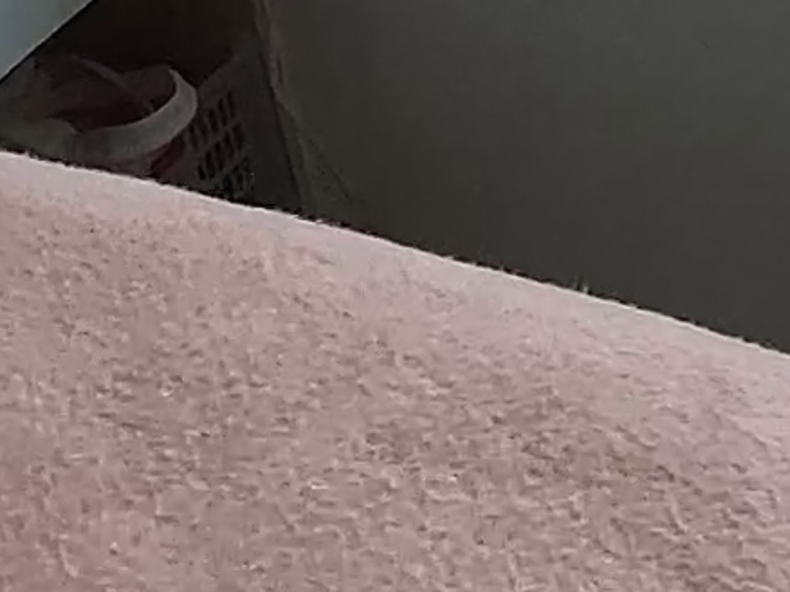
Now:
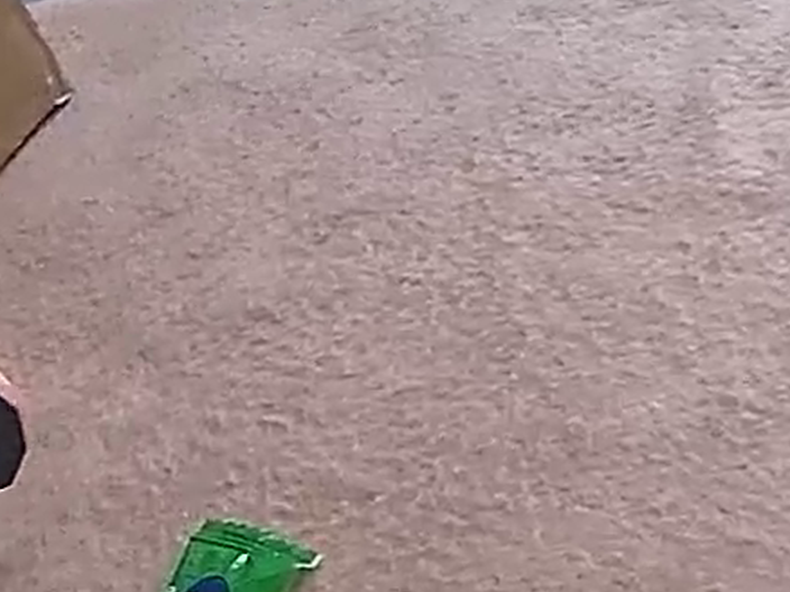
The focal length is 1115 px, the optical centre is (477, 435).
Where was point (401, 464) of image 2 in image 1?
out of view
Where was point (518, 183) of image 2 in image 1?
out of view
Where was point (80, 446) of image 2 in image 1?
out of view
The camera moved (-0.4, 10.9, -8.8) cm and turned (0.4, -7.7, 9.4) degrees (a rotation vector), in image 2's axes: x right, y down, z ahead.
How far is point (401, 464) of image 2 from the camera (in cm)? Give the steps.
Same point in image 1: out of view, so can't triangulate
Depth ≈ 19.3 cm
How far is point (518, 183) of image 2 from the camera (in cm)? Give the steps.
Same point in image 1: out of view, so can't triangulate
Depth ≈ 23.0 cm
